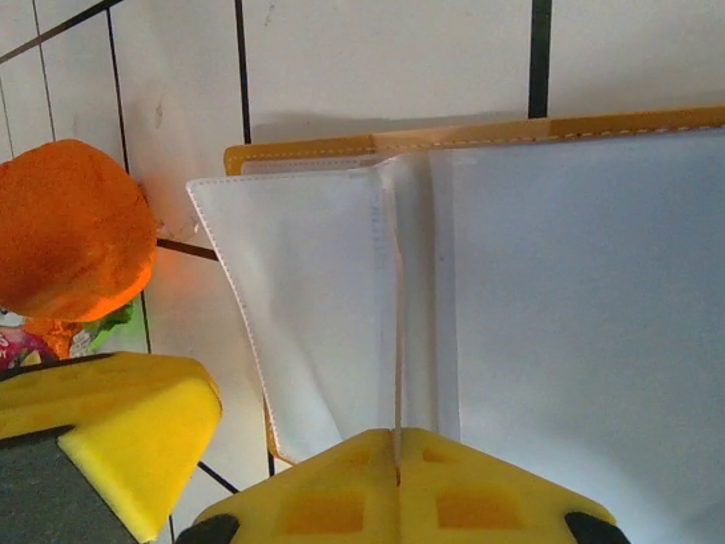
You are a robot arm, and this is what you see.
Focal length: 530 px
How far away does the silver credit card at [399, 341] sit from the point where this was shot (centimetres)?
It's about 12.2 centimeters away.
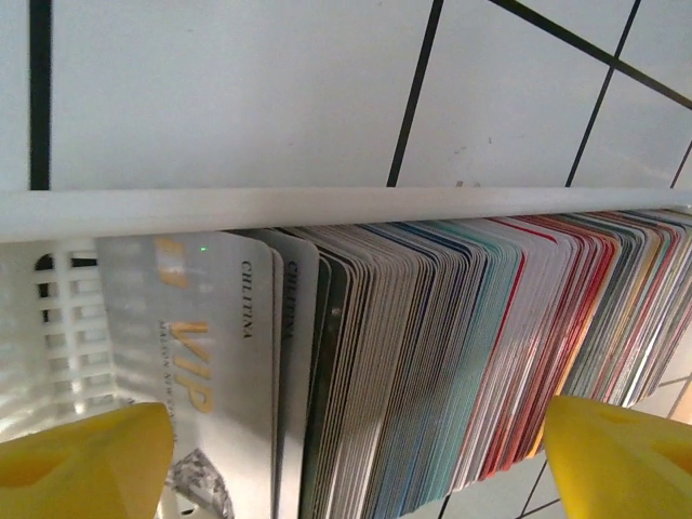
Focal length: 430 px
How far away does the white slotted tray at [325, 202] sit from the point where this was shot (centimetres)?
It's about 9.0 centimeters away.
